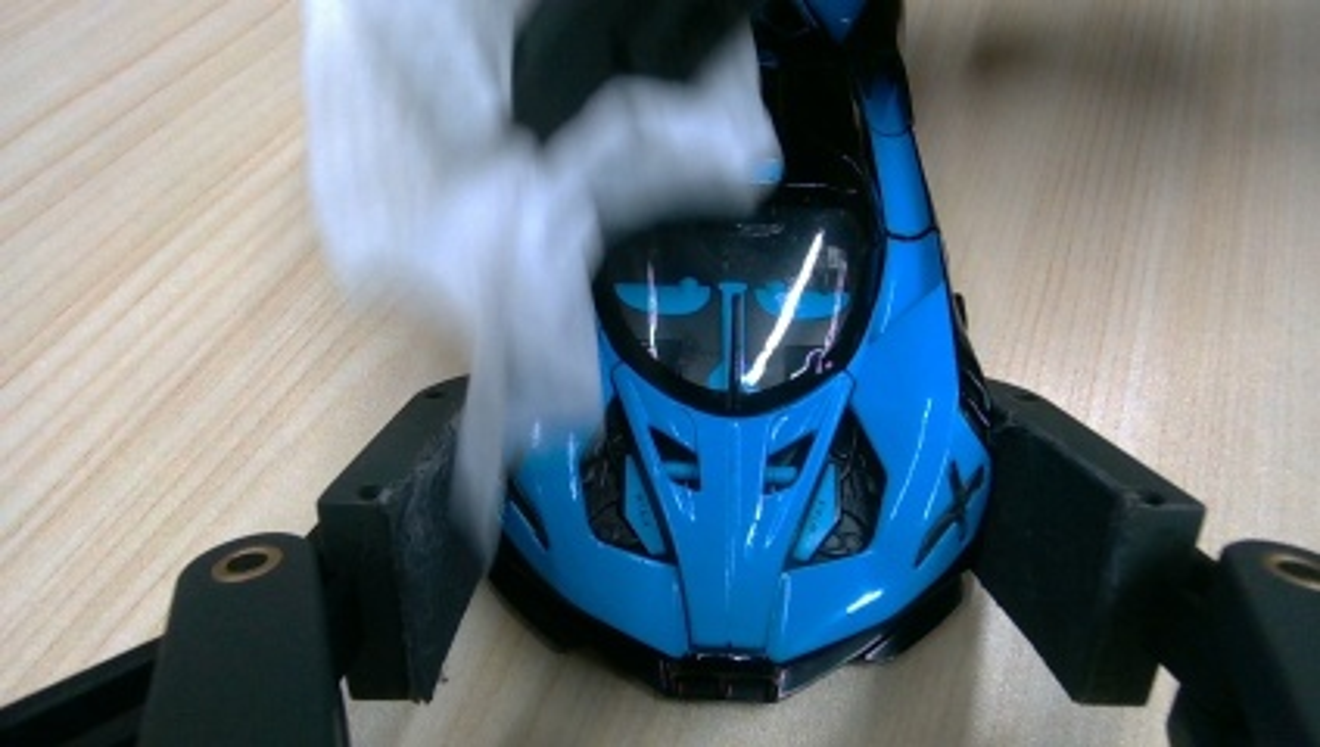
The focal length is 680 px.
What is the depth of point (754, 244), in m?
0.090
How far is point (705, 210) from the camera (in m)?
0.091
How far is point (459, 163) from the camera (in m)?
0.091
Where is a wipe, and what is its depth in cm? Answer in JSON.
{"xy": [468, 213], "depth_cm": 9.2}
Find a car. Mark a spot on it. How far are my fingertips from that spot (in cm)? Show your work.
Where the fingertips would meet: pixel (717, 418), depth: about 11.4 cm
Car: pixel (739, 533), depth: about 7.7 cm
Ahead = object depth - fingertip depth = 7.7 - 11.4 = -3.7 cm
Right of the fingertips: about -0.1 cm
Down from the fingertips: about 1.1 cm
Straight-line distance = sqrt(ahead^2 + right^2 + down^2) = sqrt((-3.7)^2 + (-0.1)^2 + 1.1^2) = 3.9 cm
